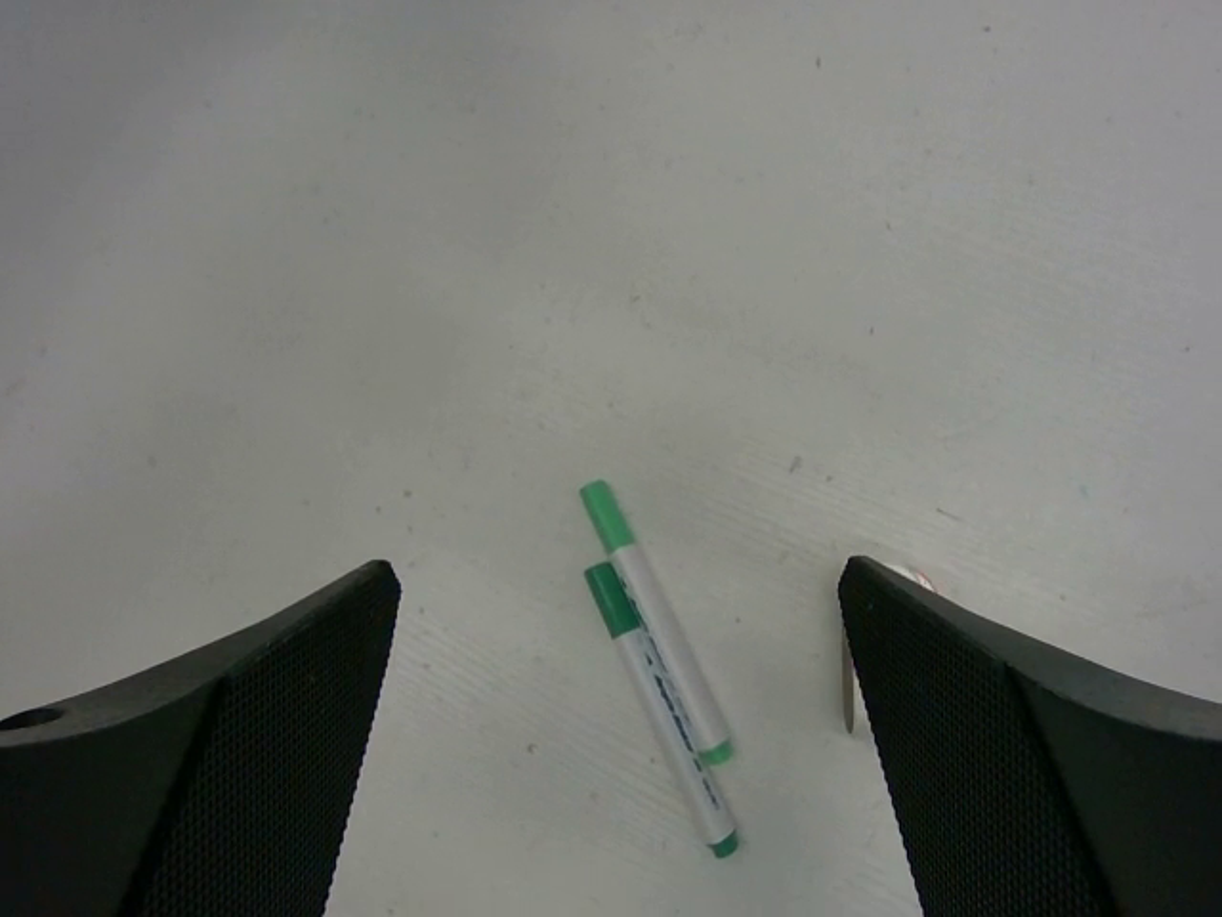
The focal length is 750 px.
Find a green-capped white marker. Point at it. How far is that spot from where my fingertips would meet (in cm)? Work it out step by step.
Where the fingertips would meet: at (619, 560), depth ≈ 14.9 cm
Green-capped white marker: at (659, 698), depth ≈ 30.3 cm
Forward = object depth - fingertip depth = 30.3 - 14.9 = 15.4 cm
Right of the fingertips ≈ 1.5 cm
Down from the fingertips ≈ 7.4 cm
Distance = √(forward² + right² + down²) = √(15.4² + 1.5² + 7.4²) = 17.2 cm
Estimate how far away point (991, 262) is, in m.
0.313
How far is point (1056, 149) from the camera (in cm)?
31.6
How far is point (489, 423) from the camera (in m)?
0.337
